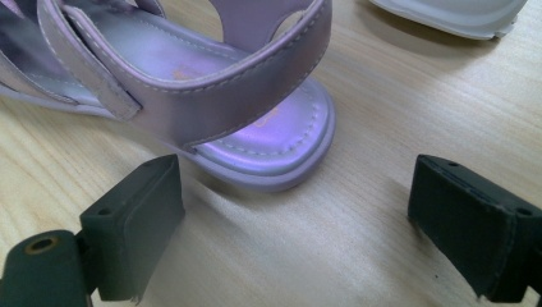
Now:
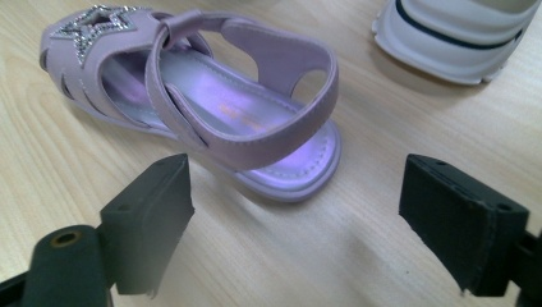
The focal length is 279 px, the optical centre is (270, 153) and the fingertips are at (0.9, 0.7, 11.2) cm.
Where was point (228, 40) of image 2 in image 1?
out of view
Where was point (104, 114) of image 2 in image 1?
[11, 88]
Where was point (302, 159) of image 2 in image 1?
[285, 132]
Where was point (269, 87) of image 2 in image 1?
[238, 47]
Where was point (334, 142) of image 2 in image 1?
[326, 110]
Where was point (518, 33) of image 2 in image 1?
out of view
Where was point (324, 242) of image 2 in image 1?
[320, 243]
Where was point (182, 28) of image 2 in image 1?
out of view
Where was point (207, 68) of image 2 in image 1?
[158, 30]
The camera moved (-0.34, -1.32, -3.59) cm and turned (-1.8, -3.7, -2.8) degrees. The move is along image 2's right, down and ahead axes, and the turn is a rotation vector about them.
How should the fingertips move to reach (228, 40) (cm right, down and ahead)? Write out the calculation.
In image 1: out of view, so can't triangulate
Depth by eye ≈ 14.0 cm
Right of the camera = (x − centre x) × depth / focal length = (228 − 270) × 14.0 / 279 = -2.1 cm
Down from the camera = (y − centre y) × depth / focal length = (40 − 153) × 14.0 / 279 = -5.7 cm
From the fingertips = (right, down, depth) − fingertips = (-2.1, -5.7, 14.0) − (0.9, 0.7, 11.2) = (-3.0, -6.4, 2.8) cm
Between the fingers? no
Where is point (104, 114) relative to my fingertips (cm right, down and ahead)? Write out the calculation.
In image 1: (11, 88)
Lens distortion: small
Corrected for the turn = (11, 88) rotated by (1.8, 3.7, 2.8) degrees = (44, 71)
Parallax in x = 44 − 104 = -60 px
Pixels from centre = 44 − 270 = -226 px
Depth = (focal length × move right − pixels from centre × move ahead) / parallax = (279 × (-0.34) − (-226) × (-3.59)) / (-60) = (-94.86 − 811.34) / (-60) = -906.2 / (-60) = 15.1 cm
Right of the camera = (x − centre x) × depth / focal length = (104 − 270) × 15.1 / 279 = -9.0 cm
Down from the camera = (y − centre y) × depth / focal length = (114 − 153) × 15.1 / 279 = -2.1 cm
From the fingertips = (right, down, depth) − fingertips = (-9.0, -2.1, 15.1) − (0.9, 0.7, 11.2) = (-9.9, -2.8, 3.9) cm
Between the fingers? no
